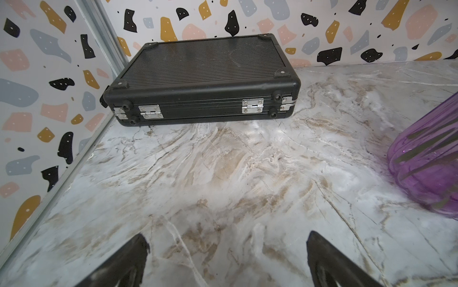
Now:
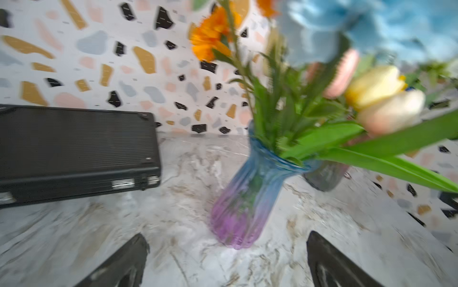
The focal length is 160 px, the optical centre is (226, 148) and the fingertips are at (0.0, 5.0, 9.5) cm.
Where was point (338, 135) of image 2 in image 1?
out of view
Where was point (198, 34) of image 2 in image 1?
out of view
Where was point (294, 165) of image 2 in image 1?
out of view
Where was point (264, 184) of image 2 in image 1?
out of view
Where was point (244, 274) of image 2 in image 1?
out of view
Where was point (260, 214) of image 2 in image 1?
out of view
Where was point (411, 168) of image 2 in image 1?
out of view
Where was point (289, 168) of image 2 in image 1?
out of view
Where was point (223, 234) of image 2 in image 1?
[424, 193]
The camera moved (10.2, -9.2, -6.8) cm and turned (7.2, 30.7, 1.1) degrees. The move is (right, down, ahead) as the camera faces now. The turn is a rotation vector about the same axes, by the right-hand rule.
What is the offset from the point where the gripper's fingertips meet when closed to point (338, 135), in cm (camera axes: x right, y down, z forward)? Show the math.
In image 1: out of view, so can't triangulate
Estimated depth ≈ 15.2 cm
Right of the camera = (x - centre x) · depth / focal length = (338 - 226) · 15.2 / 160 = 10.6 cm
Down from the camera = (y - centre y) · depth / focal length = (135 - 148) · 15.2 / 160 = -1.2 cm
From the fingertips = (right, down, depth) - fingertips = (10.6, -1.2, 15.2) - (0.0, 5.0, 9.5) = (10.6, -6.2, 5.7) cm
Is that point where the fingertips would close? no
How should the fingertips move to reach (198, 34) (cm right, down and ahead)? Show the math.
In image 1: out of view, so can't triangulate
Estimated depth ≈ 17.2 cm
Right of the camera ≈ -3.0 cm
Down from the camera ≈ -11.5 cm
From the fingertips = (right, down, depth) - fingertips = (-3.0, -11.5, 17.2) - (0.0, 5.0, 9.5) = (-3.0, -16.5, 7.7) cm
Is that point where the fingertips would close? no
